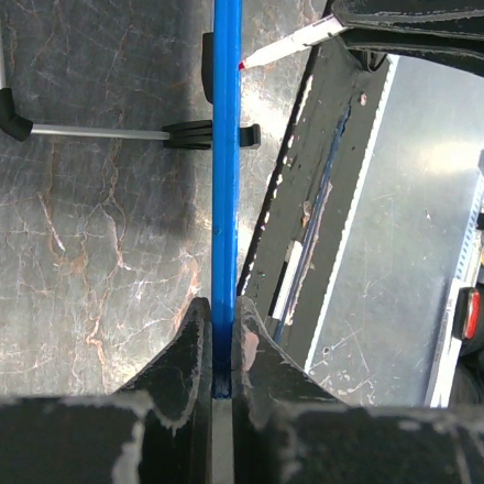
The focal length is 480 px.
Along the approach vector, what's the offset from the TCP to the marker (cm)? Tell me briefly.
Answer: 15.4 centimeters from the fingertips.
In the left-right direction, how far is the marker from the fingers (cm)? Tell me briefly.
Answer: About 5.2 centimeters to the right, I think.
